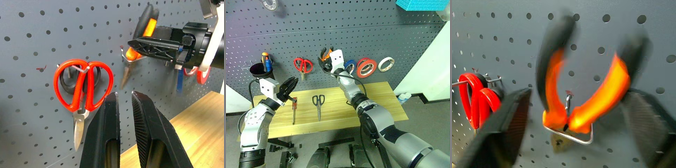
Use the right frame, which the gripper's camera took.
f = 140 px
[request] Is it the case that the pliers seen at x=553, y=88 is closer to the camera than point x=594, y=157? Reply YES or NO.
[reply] YES
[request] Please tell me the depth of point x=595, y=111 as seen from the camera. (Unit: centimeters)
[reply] It's about 9.4 cm away.
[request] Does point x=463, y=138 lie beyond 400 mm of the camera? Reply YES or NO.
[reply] NO
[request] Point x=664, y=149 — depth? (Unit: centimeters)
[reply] It's about 6.0 cm away.
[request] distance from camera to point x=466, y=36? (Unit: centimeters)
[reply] Maybe 18.3 cm.
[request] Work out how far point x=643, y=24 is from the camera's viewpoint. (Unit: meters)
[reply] 0.100 m, roughly.
